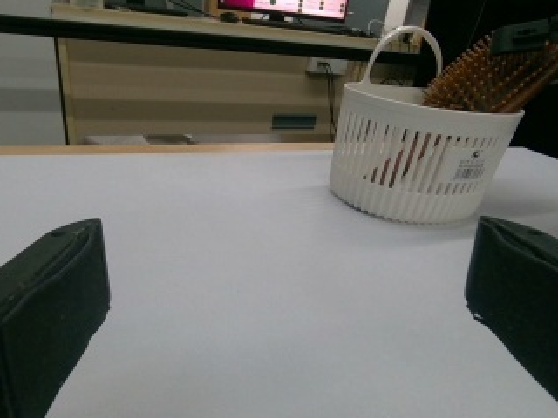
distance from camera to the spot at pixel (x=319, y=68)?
~61.3 in
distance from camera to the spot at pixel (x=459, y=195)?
~13.3 in
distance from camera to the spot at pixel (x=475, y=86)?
~14.1 in
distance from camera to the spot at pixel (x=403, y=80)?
~63.2 in
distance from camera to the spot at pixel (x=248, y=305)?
~8.6 in
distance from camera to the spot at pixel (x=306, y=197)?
~14.5 in
